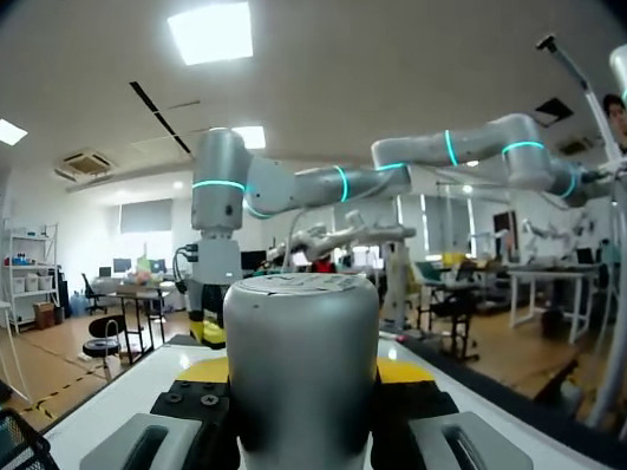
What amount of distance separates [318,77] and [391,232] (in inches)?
62.64

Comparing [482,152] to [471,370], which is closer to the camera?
[471,370]

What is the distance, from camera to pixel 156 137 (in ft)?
8.73

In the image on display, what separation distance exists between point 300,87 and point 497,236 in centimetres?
454.6

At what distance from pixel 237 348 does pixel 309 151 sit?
3945mm

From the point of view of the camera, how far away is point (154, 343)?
216.9 cm

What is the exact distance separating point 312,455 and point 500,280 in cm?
497.6

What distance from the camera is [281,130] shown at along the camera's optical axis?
3.08m

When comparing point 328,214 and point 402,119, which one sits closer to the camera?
point 402,119

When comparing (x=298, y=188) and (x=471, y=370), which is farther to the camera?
(x=298, y=188)

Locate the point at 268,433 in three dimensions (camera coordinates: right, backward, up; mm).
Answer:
(-15, -62, -65)

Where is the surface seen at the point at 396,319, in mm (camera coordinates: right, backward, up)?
(756, -2098, -759)

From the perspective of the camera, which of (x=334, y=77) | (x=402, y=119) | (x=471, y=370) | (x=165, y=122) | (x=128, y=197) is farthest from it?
(x=128, y=197)

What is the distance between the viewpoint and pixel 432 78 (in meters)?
1.91

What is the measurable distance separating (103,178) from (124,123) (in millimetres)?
2069

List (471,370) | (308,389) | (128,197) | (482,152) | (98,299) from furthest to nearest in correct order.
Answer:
(128,197), (98,299), (482,152), (471,370), (308,389)

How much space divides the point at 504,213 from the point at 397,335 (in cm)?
517.5

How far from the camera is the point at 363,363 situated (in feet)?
0.23

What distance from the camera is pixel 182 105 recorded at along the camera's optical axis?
7.092ft

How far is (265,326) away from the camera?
0.06 metres

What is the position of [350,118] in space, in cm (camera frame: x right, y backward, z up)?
(45.1, -282.9, 143.8)

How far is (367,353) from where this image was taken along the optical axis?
7.2 centimetres

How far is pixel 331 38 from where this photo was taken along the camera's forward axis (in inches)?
60.25
